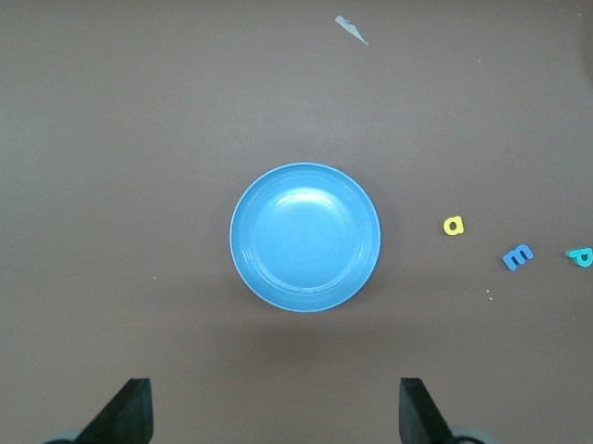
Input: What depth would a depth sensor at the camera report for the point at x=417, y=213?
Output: 0.565 m
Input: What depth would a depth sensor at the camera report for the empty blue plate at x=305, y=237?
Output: 0.568 m
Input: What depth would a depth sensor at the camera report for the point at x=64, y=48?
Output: 0.572 m
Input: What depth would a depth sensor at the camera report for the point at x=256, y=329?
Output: 0.588 m
